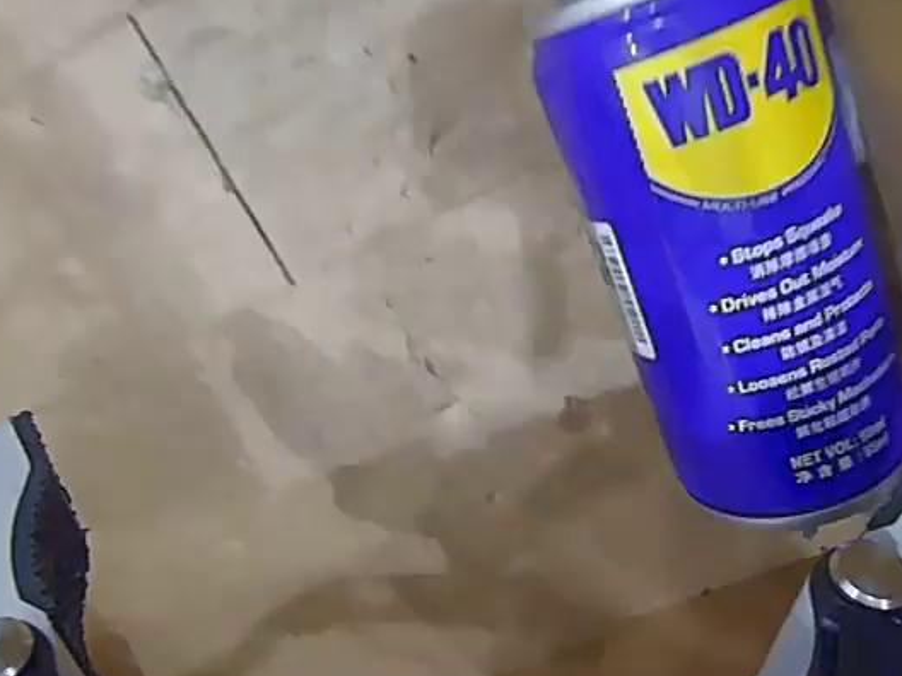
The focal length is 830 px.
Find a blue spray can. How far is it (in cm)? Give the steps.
Location: (732, 215)
Opposite edges: (586, 213), (854, 116)
Size in the image = √((854 - 586)² + (213 - 116)²) = 285 px
Real size ≈ 4.4 cm
Distance from the camera = focal length × real size / size in the image = 830 × 4.4 / 285 = 12.8 cm
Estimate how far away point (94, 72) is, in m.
0.160
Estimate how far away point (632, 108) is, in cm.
11.5
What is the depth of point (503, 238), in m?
0.172
